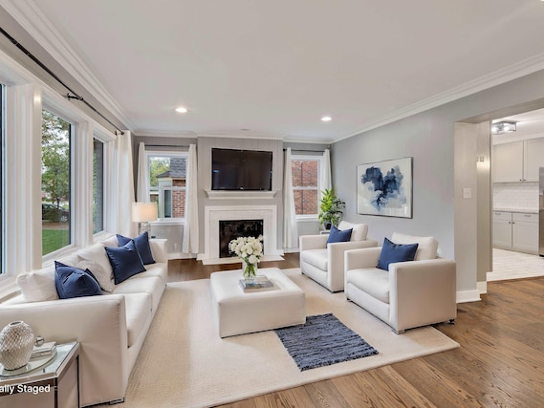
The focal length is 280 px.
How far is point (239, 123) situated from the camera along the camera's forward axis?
4.87 metres

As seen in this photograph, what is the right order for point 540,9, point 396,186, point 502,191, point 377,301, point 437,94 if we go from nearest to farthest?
point 540,9
point 377,301
point 437,94
point 396,186
point 502,191

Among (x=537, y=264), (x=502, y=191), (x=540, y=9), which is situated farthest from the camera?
(x=502, y=191)

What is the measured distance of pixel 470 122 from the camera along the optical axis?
3418 millimetres

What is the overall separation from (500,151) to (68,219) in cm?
863

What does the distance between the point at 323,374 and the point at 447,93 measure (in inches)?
134

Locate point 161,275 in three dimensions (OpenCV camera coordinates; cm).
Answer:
(-133, 86, 328)

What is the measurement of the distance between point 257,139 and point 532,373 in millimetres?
5045

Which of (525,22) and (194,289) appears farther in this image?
(194,289)

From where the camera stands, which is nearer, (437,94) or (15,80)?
(15,80)

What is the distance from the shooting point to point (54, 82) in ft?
7.81

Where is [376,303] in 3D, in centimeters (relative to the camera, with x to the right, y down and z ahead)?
(108, 103, 288)

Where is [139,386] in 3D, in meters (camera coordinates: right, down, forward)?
(-0.93, 1.27, 1.91)

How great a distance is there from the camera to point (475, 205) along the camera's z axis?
3.49m

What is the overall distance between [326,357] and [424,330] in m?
1.16

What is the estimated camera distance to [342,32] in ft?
6.96

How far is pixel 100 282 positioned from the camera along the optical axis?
2.45 m

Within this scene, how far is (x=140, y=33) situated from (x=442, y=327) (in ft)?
12.6

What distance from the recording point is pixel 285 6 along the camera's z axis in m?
1.83

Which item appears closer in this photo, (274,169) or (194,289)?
(194,289)

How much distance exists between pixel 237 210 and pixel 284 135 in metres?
1.87

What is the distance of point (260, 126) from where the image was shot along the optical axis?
5.08 m

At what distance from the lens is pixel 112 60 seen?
2567 mm
